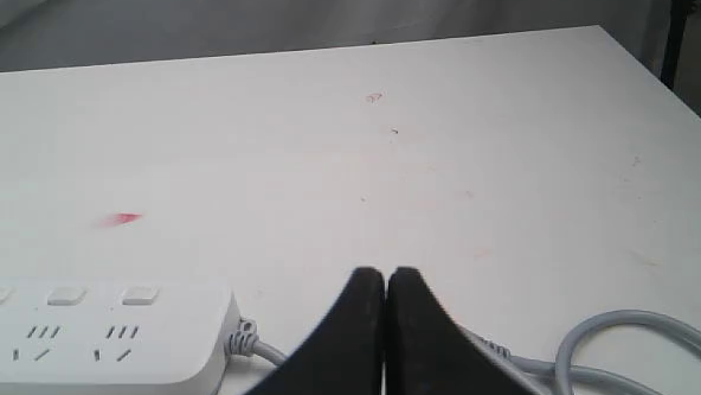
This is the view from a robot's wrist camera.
fingertip distance (the power strip) - 235 millimeters.
